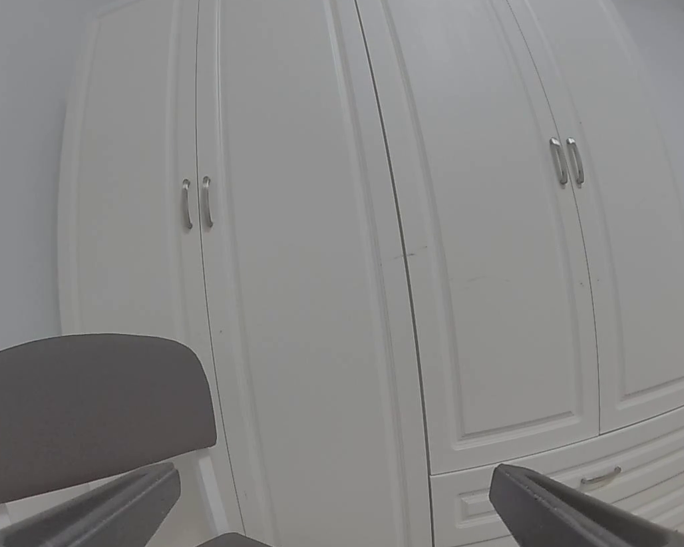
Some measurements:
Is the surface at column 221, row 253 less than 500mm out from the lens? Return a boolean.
False

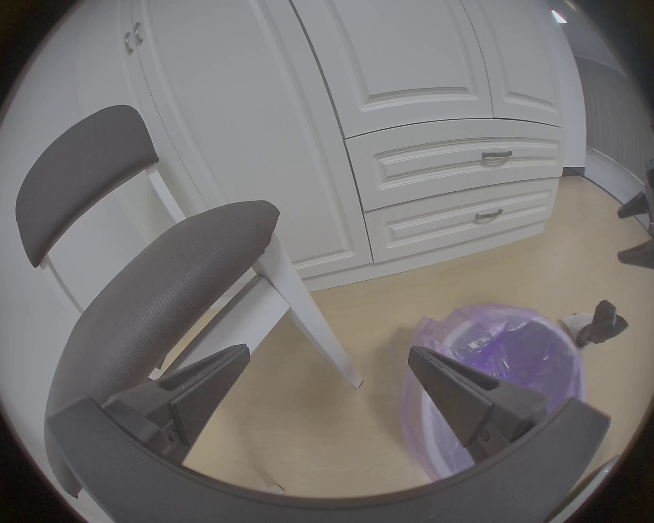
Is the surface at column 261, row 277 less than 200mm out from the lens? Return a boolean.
True

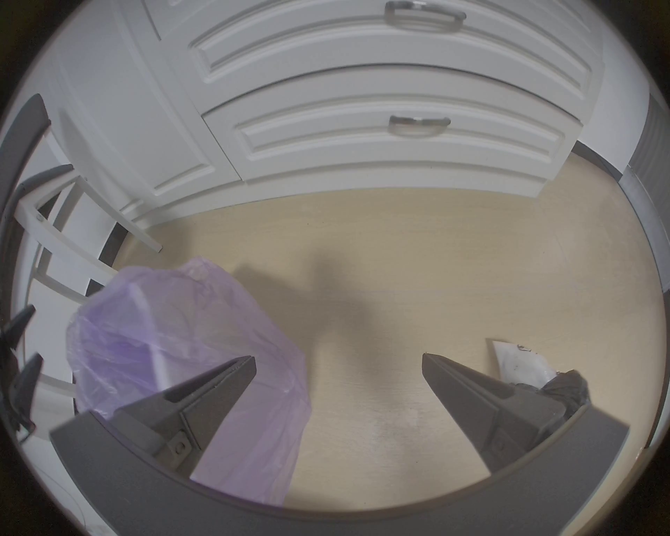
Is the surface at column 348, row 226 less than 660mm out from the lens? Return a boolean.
True

